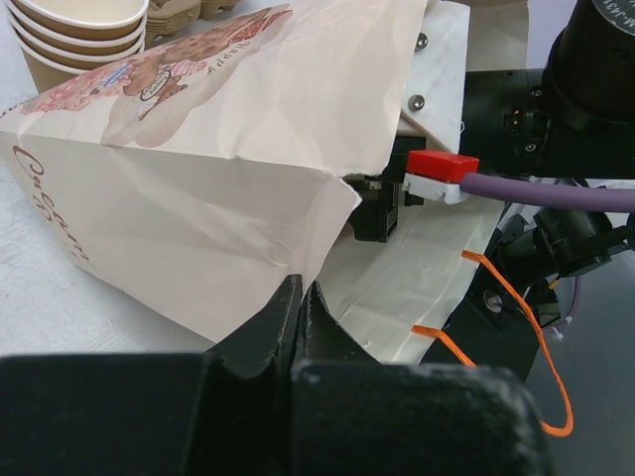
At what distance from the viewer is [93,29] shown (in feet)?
0.86

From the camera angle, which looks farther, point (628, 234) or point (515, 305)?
point (515, 305)

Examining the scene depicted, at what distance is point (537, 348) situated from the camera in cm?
48.7

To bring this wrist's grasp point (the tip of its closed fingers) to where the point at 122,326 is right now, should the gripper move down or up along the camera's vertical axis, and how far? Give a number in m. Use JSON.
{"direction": "down", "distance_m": 0.048}

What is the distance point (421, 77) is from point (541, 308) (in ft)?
1.61

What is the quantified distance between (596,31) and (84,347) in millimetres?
345

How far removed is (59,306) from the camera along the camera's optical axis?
0.944ft

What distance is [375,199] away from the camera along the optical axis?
0.19 m

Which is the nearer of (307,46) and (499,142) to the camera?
(307,46)

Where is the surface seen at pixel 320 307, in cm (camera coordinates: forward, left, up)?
(10.9, -0.2, -1.8)

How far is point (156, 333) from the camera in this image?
309 millimetres

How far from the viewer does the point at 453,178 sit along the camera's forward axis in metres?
0.13

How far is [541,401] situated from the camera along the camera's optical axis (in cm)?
45.6

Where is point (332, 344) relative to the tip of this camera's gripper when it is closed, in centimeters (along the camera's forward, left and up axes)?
(-6.6, -0.9, -0.5)

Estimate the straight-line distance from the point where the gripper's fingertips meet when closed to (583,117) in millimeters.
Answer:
148

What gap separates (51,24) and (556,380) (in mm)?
609

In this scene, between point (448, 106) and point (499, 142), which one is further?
point (499, 142)

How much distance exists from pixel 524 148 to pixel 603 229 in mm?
285

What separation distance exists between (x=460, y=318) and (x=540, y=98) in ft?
1.03

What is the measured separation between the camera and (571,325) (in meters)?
0.54

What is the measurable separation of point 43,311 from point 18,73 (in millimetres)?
228

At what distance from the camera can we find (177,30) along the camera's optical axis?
41.5cm

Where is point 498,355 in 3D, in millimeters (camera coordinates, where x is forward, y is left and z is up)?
(453, -214, -132)

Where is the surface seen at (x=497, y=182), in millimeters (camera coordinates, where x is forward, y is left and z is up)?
(133, -62, 20)

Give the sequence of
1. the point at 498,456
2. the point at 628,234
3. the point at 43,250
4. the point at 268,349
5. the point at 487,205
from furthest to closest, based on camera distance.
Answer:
the point at 628,234 → the point at 43,250 → the point at 487,205 → the point at 268,349 → the point at 498,456

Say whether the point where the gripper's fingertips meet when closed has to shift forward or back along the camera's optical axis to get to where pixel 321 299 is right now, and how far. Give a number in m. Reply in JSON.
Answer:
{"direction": "back", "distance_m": 0.032}

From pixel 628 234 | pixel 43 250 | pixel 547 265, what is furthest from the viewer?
pixel 547 265
